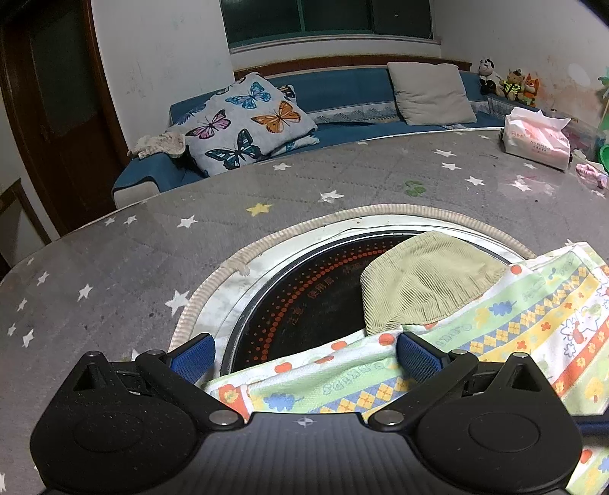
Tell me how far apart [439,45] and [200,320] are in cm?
313.2

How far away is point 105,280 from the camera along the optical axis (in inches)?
9.23

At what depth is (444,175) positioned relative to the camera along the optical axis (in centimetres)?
29.8

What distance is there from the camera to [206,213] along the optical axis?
29.4cm

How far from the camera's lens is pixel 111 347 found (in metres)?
0.173

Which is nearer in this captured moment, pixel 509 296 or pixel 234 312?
pixel 509 296

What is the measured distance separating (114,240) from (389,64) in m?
1.823

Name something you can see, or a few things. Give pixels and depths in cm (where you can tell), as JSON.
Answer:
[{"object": "butterfly pillow", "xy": [247, 122], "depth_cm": 117.0}, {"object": "dark window", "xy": [327, 19]}, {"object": "blue sofa", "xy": [343, 99], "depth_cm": 149.4}]

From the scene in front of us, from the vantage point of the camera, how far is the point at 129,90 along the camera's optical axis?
1.200 meters

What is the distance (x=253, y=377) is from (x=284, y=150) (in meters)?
1.263

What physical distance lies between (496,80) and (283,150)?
1.848m

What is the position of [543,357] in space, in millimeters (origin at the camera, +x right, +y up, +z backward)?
(137, -52, -116)

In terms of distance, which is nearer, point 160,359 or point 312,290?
point 160,359

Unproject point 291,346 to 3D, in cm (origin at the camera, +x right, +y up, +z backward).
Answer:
(-0.9, -4.8, -16.7)

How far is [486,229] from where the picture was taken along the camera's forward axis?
0.218 meters

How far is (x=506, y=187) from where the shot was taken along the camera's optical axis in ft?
0.881

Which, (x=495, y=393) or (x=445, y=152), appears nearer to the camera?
(x=495, y=393)

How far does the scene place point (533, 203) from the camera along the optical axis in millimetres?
239
